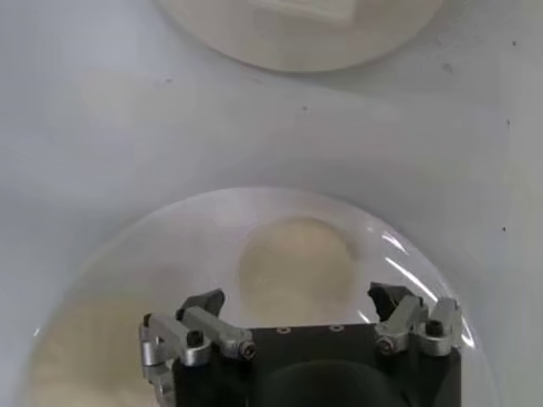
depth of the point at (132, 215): 27 cm
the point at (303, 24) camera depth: 31 cm
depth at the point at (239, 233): 26 cm
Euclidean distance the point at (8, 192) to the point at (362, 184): 27 cm
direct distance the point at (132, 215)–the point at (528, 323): 32 cm
